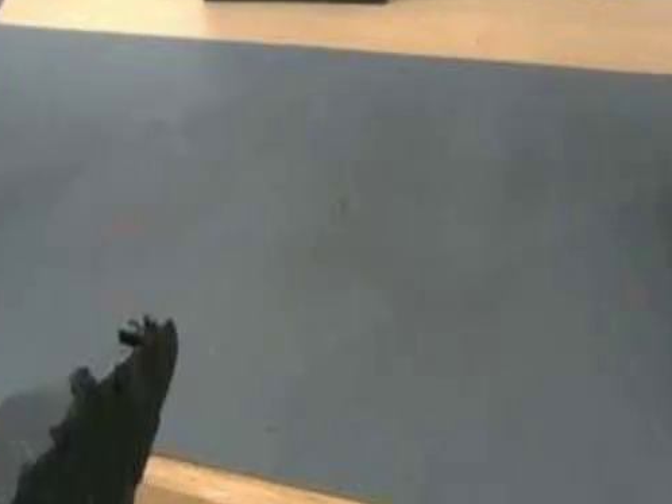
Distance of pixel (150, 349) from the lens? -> Around 12.1 cm
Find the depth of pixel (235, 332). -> Around 29.7 cm
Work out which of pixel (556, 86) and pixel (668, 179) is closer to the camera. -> Pixel (668, 179)
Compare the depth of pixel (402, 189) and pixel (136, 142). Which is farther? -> Pixel (136, 142)
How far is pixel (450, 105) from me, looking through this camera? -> Around 48.0 cm
